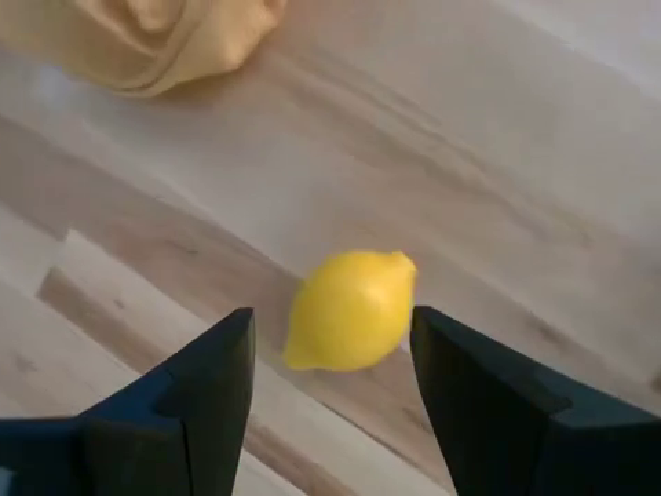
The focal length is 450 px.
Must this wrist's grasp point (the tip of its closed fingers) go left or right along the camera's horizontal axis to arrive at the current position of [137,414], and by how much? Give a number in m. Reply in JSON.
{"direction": "left", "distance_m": 0.028}

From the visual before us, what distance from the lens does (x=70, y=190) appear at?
0.694 ft

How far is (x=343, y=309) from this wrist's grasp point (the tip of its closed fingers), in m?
0.054

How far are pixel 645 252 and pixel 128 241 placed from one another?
221 mm

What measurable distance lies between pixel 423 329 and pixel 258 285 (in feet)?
0.392

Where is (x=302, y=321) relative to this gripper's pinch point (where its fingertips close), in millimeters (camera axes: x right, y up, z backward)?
(-13, -8, -59)

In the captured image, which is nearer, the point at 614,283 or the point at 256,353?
the point at 614,283

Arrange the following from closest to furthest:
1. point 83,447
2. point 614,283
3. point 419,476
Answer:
point 83,447
point 614,283
point 419,476

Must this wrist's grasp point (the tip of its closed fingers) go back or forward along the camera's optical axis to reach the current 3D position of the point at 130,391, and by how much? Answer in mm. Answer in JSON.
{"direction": "back", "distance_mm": 45}

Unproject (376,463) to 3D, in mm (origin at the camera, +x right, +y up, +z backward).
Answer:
(21, -100, -210)

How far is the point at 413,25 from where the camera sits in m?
0.182

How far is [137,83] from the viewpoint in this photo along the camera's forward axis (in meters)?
0.189

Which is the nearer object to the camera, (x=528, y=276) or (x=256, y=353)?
(x=528, y=276)

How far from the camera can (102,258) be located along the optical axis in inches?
8.43

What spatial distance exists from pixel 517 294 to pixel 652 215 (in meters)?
0.057

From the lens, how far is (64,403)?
0.750ft

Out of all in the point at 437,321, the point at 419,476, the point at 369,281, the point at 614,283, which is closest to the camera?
the point at 437,321

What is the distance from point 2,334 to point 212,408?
0.226 m

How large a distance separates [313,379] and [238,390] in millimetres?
126

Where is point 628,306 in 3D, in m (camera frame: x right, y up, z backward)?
(0.118, -0.023, -0.186)

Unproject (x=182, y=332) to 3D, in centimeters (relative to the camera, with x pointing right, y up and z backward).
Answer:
(-7.2, -4.1, -21.4)

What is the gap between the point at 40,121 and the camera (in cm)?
20.9

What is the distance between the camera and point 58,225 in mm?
215

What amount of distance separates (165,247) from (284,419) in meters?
0.100

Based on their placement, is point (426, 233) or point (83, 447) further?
point (426, 233)

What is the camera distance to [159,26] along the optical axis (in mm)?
160

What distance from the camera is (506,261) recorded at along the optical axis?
190mm
